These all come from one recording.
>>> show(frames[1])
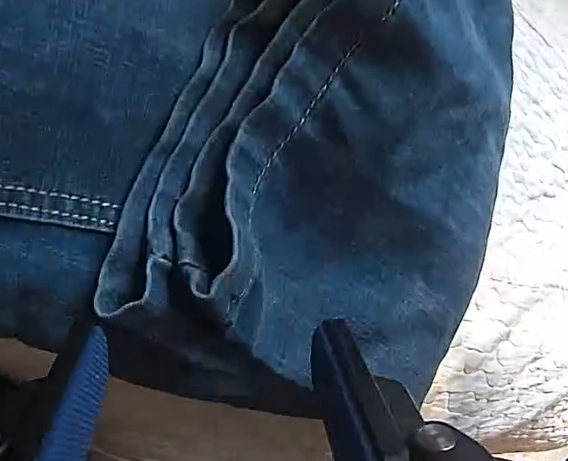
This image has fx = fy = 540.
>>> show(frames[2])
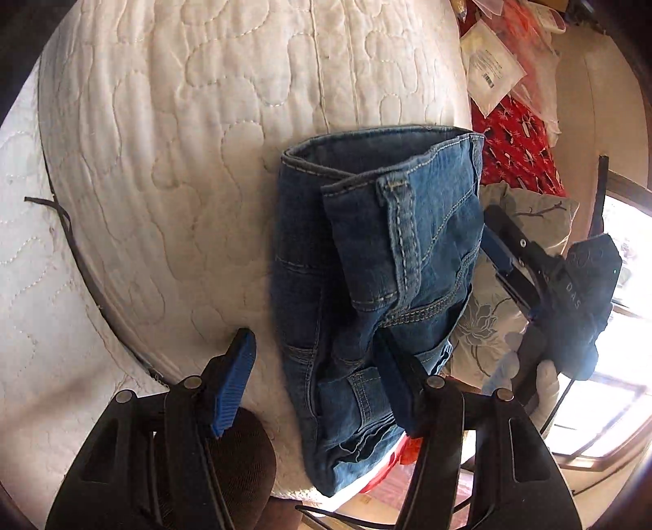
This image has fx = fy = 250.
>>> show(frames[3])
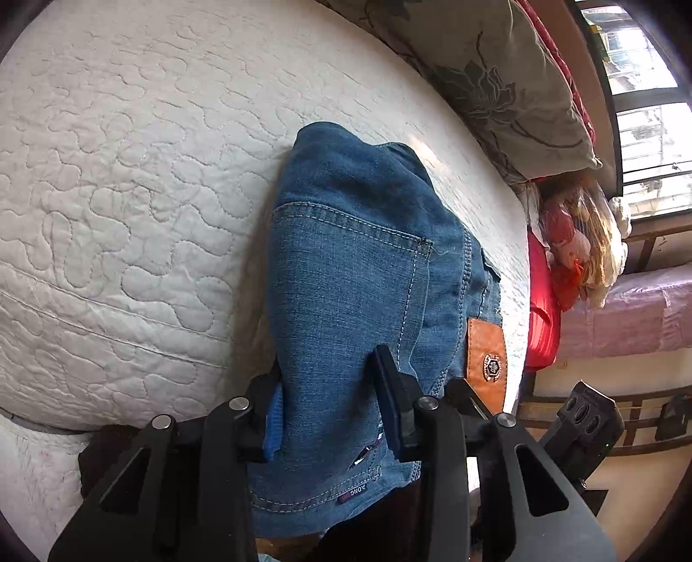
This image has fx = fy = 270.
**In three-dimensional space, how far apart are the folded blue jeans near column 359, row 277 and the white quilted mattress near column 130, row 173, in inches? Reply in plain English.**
Looks like 5.3 inches.

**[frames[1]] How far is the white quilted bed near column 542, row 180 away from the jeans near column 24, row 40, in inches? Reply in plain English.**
I get 14.2 inches.

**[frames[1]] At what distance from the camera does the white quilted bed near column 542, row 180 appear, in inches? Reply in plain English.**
Roughly 14.6 inches from the viewpoint.

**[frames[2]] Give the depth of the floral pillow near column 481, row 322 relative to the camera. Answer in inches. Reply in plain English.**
It's about 22.1 inches away.

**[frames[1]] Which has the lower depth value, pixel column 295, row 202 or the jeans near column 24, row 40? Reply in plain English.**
the jeans near column 24, row 40

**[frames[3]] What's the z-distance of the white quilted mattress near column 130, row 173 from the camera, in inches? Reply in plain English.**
Estimated at 4.0 inches.

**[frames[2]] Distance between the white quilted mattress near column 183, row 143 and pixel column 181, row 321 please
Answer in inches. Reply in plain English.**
It comes to 3.0 inches.

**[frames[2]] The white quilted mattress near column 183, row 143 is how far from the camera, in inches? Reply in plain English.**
2.7 inches.

